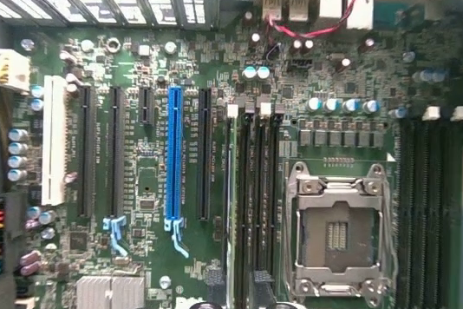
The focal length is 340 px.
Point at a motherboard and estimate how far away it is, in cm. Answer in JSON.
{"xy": [185, 162], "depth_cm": 24.2}
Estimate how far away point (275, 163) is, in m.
0.24
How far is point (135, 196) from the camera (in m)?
0.24
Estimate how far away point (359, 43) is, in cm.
24.4
